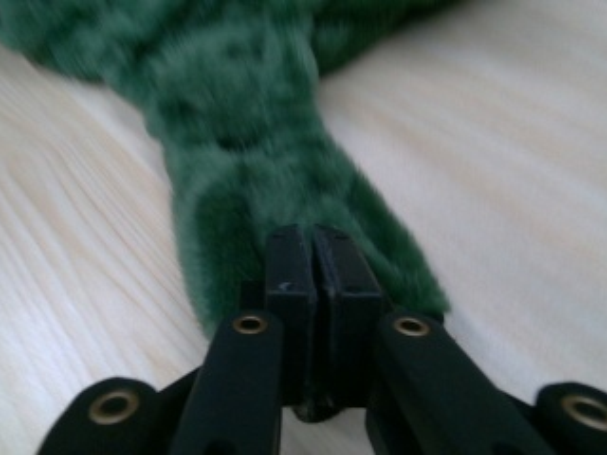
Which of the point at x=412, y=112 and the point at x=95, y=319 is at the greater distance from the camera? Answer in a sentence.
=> Between the point at x=412, y=112 and the point at x=95, y=319, the greater distance from the camera belongs to the point at x=412, y=112.
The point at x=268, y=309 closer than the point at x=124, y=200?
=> Yes.
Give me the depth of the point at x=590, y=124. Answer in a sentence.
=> The range from the camera to the point at x=590, y=124 is 6.1 inches.
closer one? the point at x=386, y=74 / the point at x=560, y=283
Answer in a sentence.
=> Between the point at x=386, y=74 and the point at x=560, y=283, the lens is nearest to the point at x=560, y=283.
